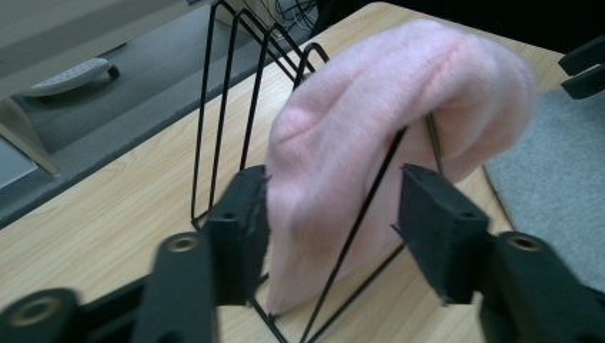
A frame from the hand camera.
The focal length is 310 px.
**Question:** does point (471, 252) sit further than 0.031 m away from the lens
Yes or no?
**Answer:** yes

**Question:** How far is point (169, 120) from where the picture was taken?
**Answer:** 1.32 m

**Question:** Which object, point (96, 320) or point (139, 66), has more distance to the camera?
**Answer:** point (139, 66)

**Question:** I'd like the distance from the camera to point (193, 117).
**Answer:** 0.41 m

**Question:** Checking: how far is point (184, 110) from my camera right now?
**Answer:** 1.35 m

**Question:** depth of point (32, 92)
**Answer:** 1.41 m

